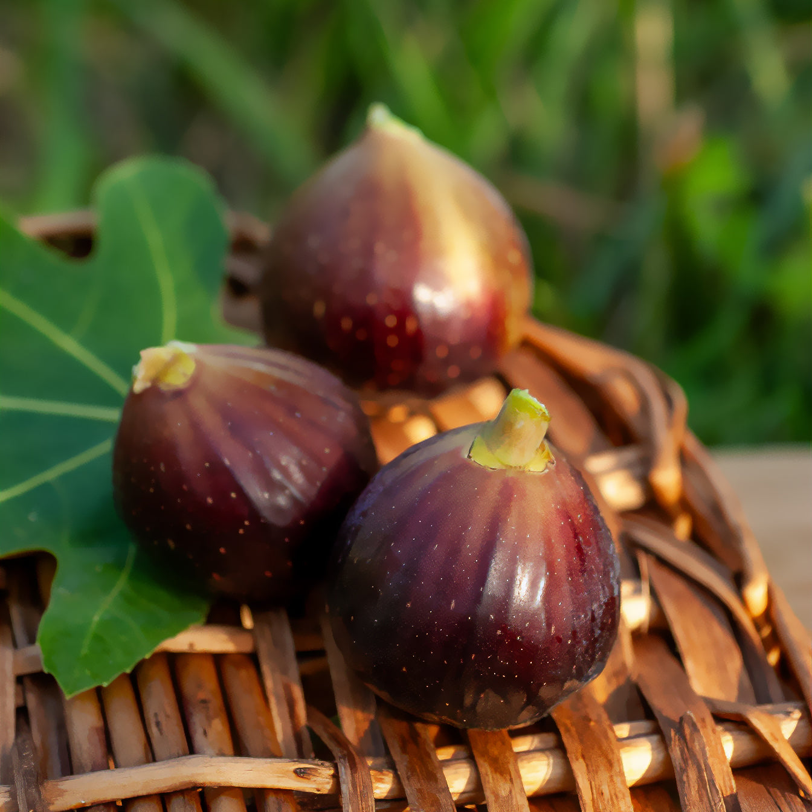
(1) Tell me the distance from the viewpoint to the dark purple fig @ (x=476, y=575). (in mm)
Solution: 217 mm
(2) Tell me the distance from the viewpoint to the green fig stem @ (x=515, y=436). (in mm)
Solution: 216 mm
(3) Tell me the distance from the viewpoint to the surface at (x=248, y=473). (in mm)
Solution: 237 mm
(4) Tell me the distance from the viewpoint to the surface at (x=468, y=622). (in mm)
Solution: 218 mm
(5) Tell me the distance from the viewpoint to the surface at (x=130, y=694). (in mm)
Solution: 243 mm
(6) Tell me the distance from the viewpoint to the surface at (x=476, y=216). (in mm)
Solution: 283 mm
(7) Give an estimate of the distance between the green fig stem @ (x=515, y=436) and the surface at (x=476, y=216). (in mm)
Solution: 80 mm
